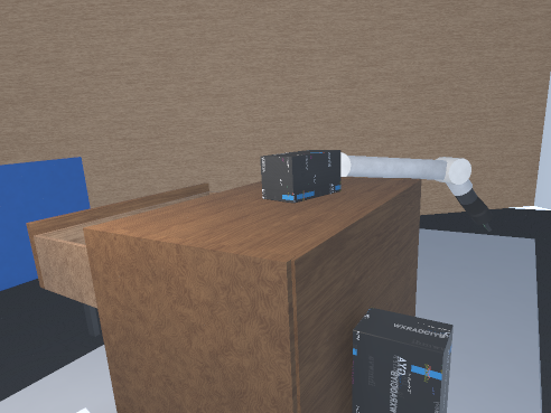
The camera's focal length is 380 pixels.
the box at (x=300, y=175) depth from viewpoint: 578 mm.
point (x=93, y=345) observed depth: 1860 mm.
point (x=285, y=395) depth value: 356 mm.
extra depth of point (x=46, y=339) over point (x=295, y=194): 1356 mm.
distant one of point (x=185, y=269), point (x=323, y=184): Point (x=323, y=184).
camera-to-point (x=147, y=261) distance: 427 mm.
